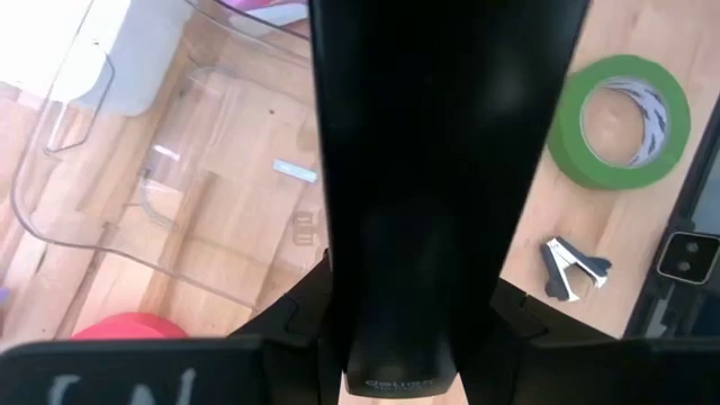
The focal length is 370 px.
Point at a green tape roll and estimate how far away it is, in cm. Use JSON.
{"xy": [626, 73], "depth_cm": 32.4}
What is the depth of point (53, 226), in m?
0.32
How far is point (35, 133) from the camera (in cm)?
31.4
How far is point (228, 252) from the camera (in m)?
0.33
